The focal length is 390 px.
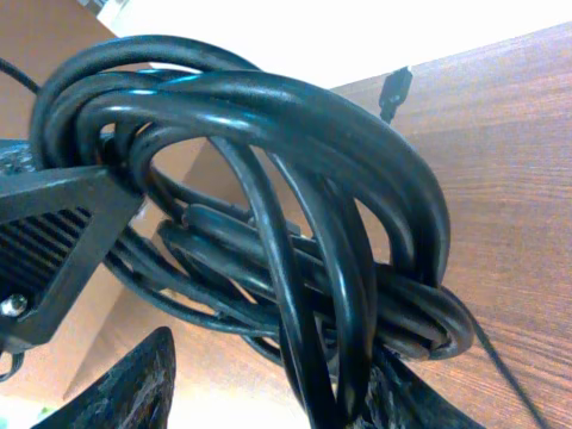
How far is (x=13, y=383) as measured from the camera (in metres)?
0.799

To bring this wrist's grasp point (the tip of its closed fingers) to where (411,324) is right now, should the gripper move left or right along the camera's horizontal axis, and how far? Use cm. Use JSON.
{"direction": "right", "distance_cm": 3.8}

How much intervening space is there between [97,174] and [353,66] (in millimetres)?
674

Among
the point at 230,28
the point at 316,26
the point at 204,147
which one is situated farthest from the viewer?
the point at 204,147

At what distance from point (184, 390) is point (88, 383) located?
0.356 metres

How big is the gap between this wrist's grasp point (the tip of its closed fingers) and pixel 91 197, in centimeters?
6.1

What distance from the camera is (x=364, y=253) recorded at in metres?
0.085

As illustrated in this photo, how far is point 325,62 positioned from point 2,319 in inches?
27.53

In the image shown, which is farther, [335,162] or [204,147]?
[204,147]

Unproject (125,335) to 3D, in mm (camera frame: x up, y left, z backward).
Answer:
(-261, 346, -815)

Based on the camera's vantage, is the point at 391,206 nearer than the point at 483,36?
Yes

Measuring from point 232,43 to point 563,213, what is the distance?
25.56 inches

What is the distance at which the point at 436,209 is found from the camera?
8.9 centimetres

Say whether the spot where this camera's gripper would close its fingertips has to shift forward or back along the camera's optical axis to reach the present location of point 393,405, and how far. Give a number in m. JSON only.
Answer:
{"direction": "back", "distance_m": 0.029}

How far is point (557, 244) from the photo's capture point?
0.364 metres

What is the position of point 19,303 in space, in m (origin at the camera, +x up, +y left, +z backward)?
(-0.029, 0.086, -0.119)

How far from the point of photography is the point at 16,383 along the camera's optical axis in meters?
0.802

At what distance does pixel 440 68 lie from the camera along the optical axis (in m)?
0.589

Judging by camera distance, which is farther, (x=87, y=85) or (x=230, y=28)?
(x=230, y=28)

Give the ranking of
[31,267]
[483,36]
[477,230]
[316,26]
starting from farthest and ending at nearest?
[316,26], [483,36], [477,230], [31,267]

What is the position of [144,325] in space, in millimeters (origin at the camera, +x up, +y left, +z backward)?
(-229, 291, -781)

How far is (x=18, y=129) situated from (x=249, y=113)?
0.923 meters

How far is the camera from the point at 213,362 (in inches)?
23.13

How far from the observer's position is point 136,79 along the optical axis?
0.283 feet

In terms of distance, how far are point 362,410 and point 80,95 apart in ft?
0.318

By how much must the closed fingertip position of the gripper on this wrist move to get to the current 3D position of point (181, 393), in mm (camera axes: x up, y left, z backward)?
(-247, 158, -504)

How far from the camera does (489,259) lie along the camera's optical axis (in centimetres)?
39.7
